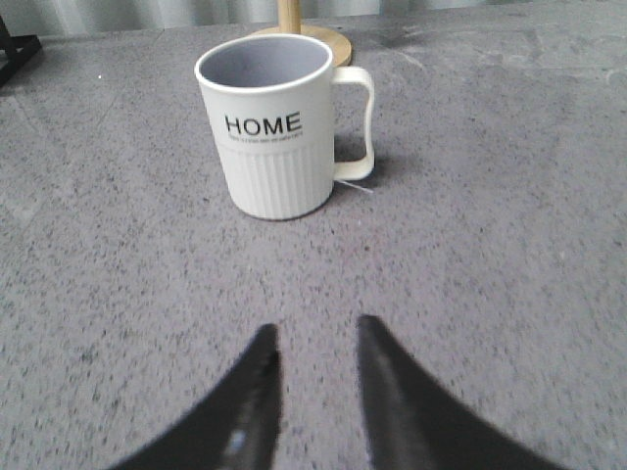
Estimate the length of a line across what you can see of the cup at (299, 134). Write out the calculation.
Actual size ≈ 11.8 cm
Opposite edges: (271, 34), (320, 204)
Size in the image = sqrt((320 - 271)^2 + (204 - 34)^2) = 177 px
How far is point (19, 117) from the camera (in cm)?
47.0
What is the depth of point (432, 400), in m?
0.083
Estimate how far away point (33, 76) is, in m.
0.542
